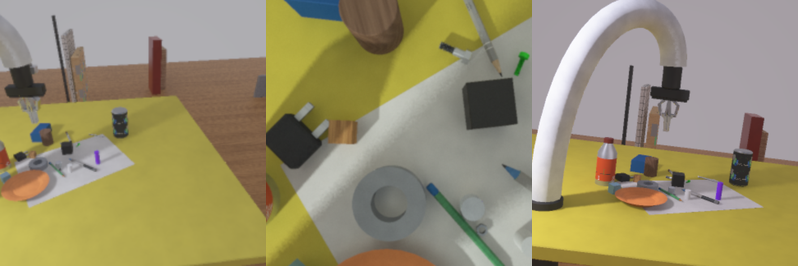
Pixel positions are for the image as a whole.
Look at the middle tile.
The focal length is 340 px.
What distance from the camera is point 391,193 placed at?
322mm

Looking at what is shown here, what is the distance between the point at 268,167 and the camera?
0.333 meters

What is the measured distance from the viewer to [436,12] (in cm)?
32.2

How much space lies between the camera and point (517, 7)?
1.032ft

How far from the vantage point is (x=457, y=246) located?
1.037ft

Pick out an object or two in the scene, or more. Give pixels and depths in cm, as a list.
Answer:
- nut (482, 233): 31.1 cm
- block (489, 104): 27.7 cm
- pencil (467, 229): 30.8 cm
- bolt (522, 58): 30.7 cm
- cap (472, 207): 29.7 cm
- cube (342, 132): 30.6 cm

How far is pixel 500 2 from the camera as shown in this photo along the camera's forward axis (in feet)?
1.038

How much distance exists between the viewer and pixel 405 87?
0.323 metres

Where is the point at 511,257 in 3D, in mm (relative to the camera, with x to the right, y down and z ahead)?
(104, 116, 311)

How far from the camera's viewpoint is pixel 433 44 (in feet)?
1.054
